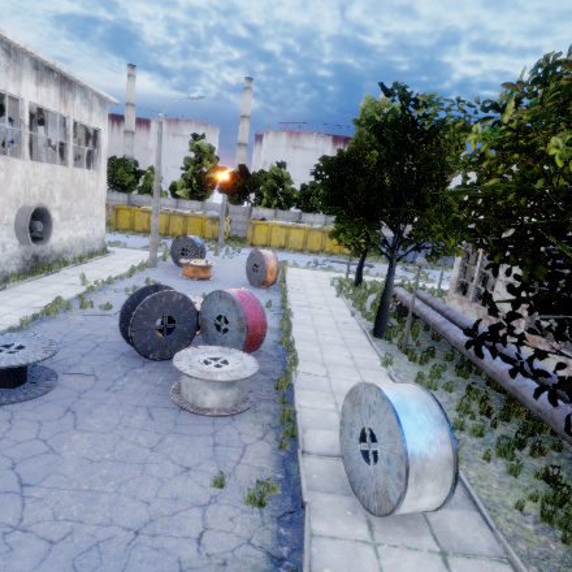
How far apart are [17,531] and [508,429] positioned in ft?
34.5

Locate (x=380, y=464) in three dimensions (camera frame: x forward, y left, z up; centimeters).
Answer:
(670, -146, -282)

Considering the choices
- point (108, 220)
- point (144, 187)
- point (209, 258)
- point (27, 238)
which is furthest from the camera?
point (144, 187)

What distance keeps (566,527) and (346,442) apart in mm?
3748

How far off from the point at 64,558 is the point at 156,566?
1.21m

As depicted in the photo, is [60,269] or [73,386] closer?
[73,386]

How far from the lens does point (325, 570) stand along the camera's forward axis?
5751mm

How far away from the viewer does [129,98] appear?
239 feet

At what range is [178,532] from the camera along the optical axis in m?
5.93

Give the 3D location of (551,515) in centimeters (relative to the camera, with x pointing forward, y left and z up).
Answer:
(747, -448, -390)

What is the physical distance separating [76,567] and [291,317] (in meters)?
13.4

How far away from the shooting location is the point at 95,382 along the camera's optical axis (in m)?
9.89

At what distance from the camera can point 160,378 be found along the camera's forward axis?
1060 cm

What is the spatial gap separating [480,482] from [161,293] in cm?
849

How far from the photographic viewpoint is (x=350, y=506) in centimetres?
707

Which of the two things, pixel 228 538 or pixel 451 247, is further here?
pixel 451 247

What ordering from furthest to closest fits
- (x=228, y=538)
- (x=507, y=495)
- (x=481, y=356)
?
(x=507, y=495), (x=228, y=538), (x=481, y=356)

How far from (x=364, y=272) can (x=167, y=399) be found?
80.2 feet

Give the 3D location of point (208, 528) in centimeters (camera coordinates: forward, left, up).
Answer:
(610, 117, -361)

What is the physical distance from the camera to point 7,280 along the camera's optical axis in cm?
1761

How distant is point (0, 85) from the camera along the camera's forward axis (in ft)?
52.1

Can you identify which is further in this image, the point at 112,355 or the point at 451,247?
the point at 451,247

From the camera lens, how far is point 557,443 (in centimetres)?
994
